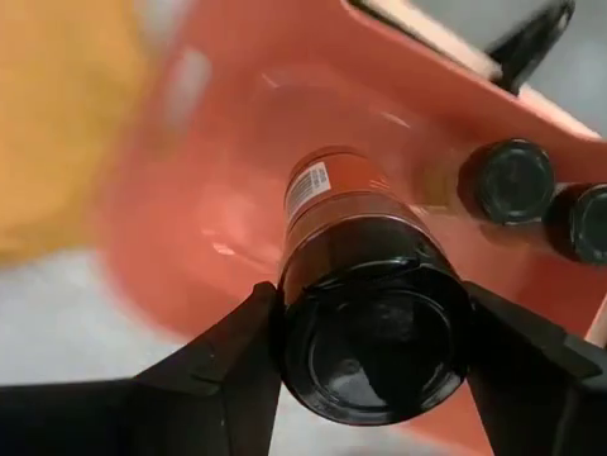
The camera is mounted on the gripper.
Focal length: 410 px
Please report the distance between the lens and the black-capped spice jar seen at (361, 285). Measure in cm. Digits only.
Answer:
7.8
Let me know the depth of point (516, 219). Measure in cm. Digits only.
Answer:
20.1
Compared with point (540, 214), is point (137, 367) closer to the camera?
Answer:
no
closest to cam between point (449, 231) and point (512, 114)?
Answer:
point (512, 114)
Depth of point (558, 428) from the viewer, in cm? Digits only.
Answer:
6.0
